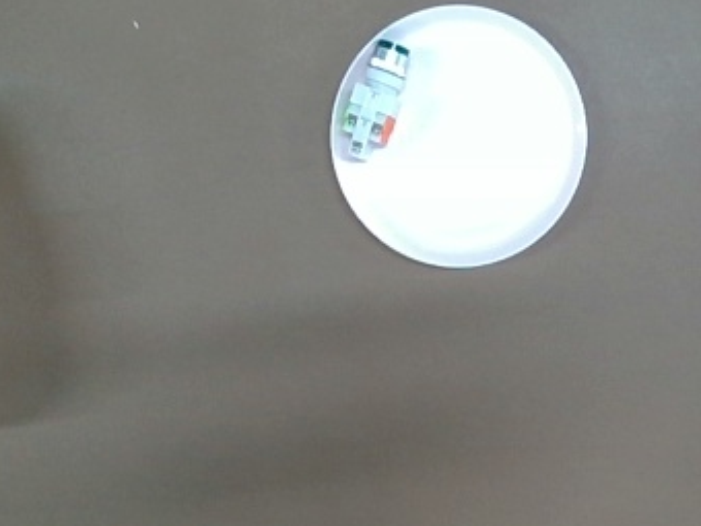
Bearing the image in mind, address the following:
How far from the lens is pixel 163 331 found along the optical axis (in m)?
0.65

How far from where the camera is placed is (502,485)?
2.013 ft

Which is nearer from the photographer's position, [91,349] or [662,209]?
[662,209]

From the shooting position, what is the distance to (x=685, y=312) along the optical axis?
22.58 inches

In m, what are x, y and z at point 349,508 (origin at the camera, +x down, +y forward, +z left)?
(0.198, 0.638, 0.001)

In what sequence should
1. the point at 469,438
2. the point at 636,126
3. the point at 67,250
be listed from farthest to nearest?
the point at 67,250 → the point at 469,438 → the point at 636,126

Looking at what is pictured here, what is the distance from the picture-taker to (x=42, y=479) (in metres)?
0.68

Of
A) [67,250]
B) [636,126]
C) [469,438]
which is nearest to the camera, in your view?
[636,126]

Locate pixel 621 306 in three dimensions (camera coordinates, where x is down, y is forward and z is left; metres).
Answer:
(0.032, 0.583, -0.205)

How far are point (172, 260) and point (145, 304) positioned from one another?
0.04m

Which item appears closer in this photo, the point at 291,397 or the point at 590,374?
the point at 590,374

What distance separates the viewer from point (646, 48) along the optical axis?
56.2cm

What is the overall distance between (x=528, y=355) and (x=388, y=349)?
4.28 inches

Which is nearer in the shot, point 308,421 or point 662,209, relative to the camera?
point 662,209

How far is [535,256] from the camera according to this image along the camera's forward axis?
592 mm

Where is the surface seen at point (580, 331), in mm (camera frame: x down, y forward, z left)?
(52, 591, -175)

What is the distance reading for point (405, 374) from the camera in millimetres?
619

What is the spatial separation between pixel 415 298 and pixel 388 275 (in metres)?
0.03

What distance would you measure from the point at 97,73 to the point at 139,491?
0.33 meters

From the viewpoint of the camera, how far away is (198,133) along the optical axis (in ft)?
2.06

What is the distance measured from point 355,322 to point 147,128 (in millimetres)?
212

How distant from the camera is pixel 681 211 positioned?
568mm

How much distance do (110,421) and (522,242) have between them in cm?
35.9
